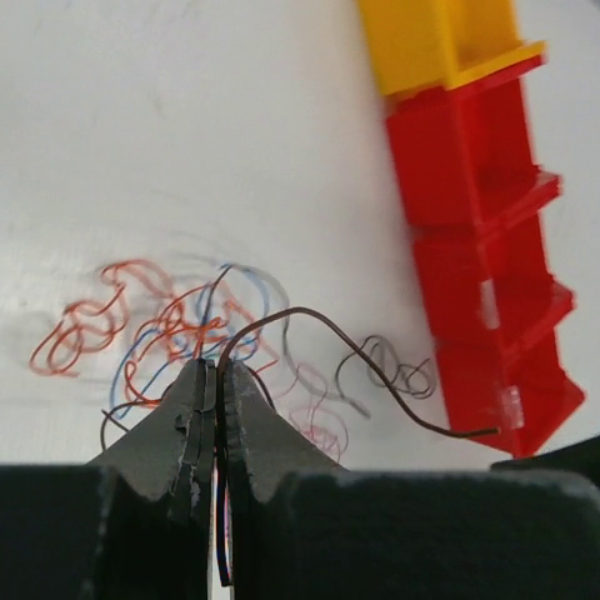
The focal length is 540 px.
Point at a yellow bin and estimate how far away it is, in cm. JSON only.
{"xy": [443, 43], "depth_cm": 40.4}
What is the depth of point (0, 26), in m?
0.303
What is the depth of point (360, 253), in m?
0.479
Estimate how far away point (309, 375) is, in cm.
46.0
